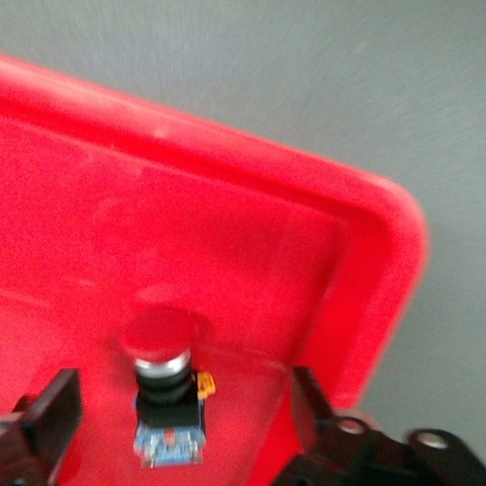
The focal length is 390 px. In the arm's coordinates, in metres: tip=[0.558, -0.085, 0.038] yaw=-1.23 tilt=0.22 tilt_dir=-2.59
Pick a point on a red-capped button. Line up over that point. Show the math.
Red-capped button: pixel (160, 333)
Going straight down, the gripper lands at: (187, 360)
Gap right in the picture ~ -0.012 m
Gap up in the picture ~ 0.010 m
Picture right, in the arm's axes = (cos(yaw), sin(yaw)) = (cos(-1.23), sin(-1.23)) = (0.334, -0.942)
Picture up, in the arm's axes = (-sin(yaw), cos(yaw)) = (0.942, 0.334)
Move = gap right * picture right + gap up * picture up = -0.012 * (0.334, -0.942) + 0.010 * (0.942, 0.334) = (0.005, 0.015) m
New position = tip + move = (0.558, -0.085) + (0.005, 0.015) = (0.563, -0.070) m
Distance to move = sqrt(0.005**2 + 0.015**2) = 0.016 m
Lined up before moving (within 0.02 m)? 0.016 < 0.02, so yes
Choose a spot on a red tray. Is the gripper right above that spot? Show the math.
Red tray: pixel (59, 205)
Going straight down, the gripper lands at: (187, 360)
Gap right in the picture ~ -0.058 m
Gap up in the picture ~ 0.074 m
Picture right, in the arm's axes = (cos(yaw), sin(yaw)) = (cos(-1.23), sin(-1.23)) = (0.334, -0.942)
Picture up, in the arm's axes = (-sin(yaw), cos(yaw)) = (0.942, 0.334)
Move = gap right * picture right + gap up * picture up = -0.058 * (0.334, -0.942) + 0.074 * (0.942, 0.334) = (0.050, 0.079) m
New position = tip + move = (0.558, -0.085) + (0.050, 0.079) = (0.608, -0.006) m
Distance to move = sqrt(0.050**2 + 0.079**2) = 0.093 m
Lined up (within 0.02 m)? 0.093 >= 0.02, so no
